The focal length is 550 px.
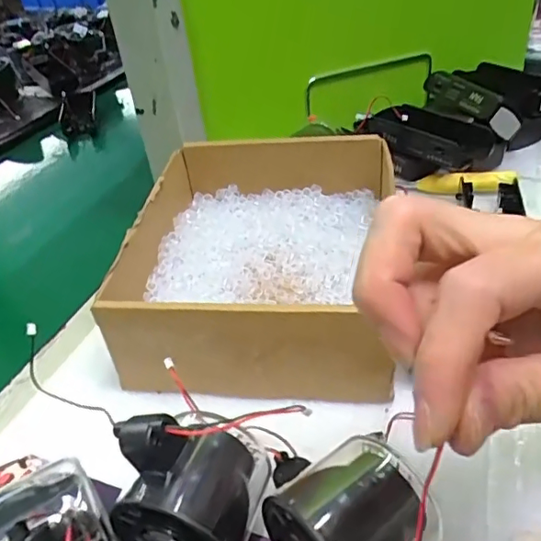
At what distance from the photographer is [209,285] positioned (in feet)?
1.292

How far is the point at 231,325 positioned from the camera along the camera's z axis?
0.975 ft

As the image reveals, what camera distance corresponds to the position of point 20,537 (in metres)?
0.200

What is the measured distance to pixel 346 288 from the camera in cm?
38.2

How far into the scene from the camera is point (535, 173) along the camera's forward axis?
0.497 meters

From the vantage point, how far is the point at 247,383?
32.3 cm

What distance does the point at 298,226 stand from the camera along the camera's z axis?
43.8 cm

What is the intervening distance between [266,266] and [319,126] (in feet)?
0.557

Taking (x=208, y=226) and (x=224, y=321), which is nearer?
(x=224, y=321)

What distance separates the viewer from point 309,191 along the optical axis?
1.491 feet

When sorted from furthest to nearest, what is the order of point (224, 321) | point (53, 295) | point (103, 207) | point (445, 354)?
point (53, 295), point (103, 207), point (224, 321), point (445, 354)

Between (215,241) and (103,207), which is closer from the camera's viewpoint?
(215,241)

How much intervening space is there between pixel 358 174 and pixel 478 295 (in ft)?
1.084

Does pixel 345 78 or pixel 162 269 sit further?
pixel 345 78

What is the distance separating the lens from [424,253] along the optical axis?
0.158m

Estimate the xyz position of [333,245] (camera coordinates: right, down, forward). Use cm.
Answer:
(4.8, -1.9, 41.3)

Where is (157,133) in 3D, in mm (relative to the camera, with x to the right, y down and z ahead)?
(-97, -117, 466)

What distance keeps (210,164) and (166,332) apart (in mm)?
204

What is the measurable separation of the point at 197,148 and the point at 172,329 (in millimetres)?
201

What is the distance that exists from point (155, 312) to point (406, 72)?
38.6 cm

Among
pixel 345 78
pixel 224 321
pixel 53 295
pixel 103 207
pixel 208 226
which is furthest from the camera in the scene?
pixel 53 295

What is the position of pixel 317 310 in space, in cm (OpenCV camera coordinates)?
(2.4, 2.1, 28.1)

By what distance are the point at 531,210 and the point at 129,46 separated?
0.361 meters
